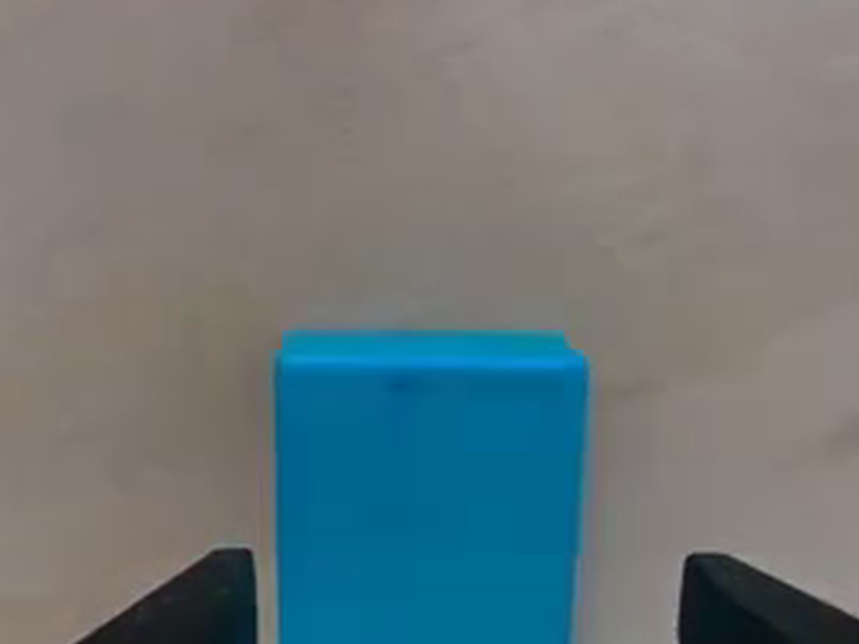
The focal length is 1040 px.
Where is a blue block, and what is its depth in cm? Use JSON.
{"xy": [427, 581], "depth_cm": 12.2}
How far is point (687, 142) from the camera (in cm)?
12.4
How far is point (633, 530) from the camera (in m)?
0.138
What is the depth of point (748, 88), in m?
0.122
